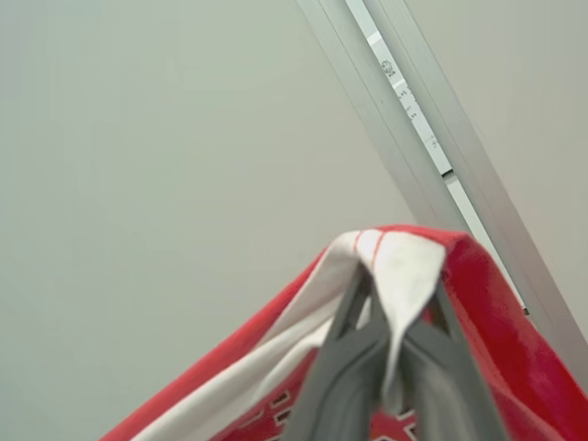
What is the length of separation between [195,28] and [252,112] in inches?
4.01

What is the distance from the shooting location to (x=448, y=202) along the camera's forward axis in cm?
40.8

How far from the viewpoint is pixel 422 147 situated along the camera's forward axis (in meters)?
0.42

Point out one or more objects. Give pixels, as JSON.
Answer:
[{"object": "garment", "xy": [530, 409]}]

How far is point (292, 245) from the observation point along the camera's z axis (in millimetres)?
477

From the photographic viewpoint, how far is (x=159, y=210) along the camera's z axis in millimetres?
552

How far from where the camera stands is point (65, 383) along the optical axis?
0.67 metres

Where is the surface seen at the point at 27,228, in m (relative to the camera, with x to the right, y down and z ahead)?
(-0.321, 0.011, 0.663)

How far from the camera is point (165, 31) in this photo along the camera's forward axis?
1.700ft

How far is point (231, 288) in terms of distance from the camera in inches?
20.44

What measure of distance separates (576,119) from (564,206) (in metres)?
0.07

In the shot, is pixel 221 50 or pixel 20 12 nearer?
pixel 221 50

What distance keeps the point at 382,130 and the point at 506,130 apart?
0.11 meters

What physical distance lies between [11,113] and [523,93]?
0.58 meters

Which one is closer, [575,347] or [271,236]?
[575,347]

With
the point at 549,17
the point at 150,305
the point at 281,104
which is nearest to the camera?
the point at 549,17

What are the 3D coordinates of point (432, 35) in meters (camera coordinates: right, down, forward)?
(0.114, -0.153, 0.401)

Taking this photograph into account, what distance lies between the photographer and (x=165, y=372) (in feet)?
1.92
